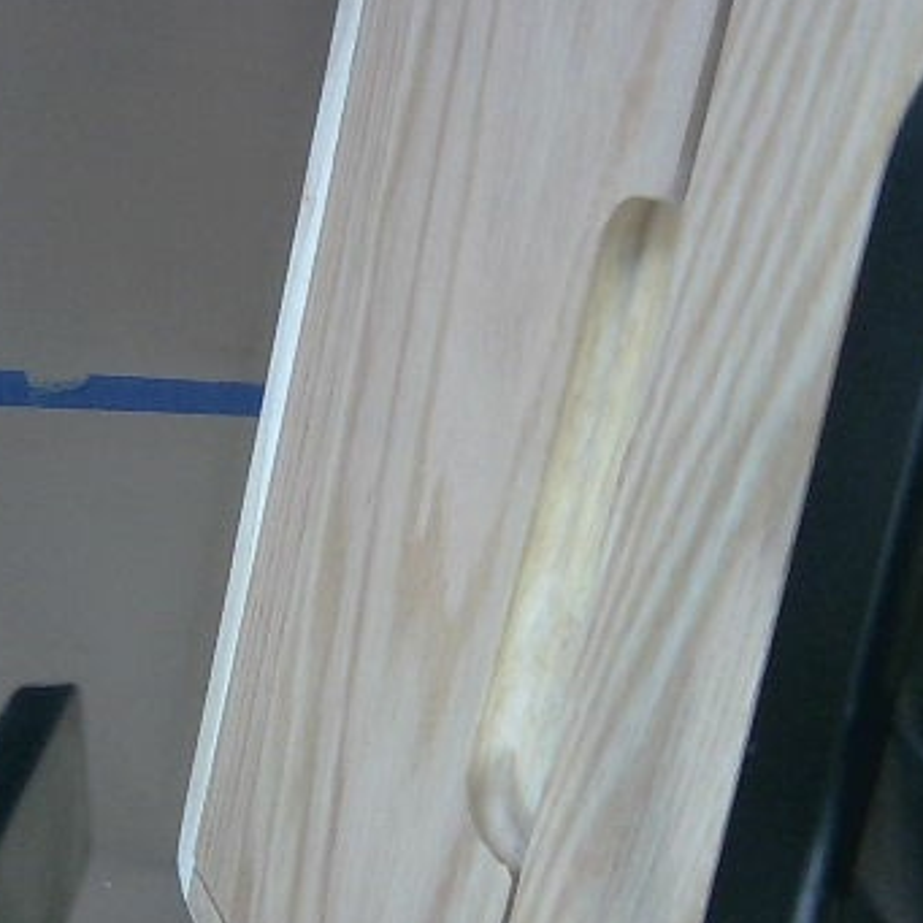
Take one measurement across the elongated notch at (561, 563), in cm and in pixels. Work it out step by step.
Real size ≈ 12.2 cm
Opposite edges: (490, 847), (654, 199)
Apparent size = √((654 - 490)² + (847 - 199)²) = 668 px
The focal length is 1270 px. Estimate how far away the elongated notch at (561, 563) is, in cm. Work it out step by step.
Depth = focal length × real size / apparent size = 1270 × 12.2 / 668 = 23.2 cm
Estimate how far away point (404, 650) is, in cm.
27.3
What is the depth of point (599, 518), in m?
0.220
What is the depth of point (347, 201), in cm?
32.5
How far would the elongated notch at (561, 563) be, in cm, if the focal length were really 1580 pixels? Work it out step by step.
Depth = focal length × real size / apparent size = 1580 × 12.2 / 668 = 28.9 cm
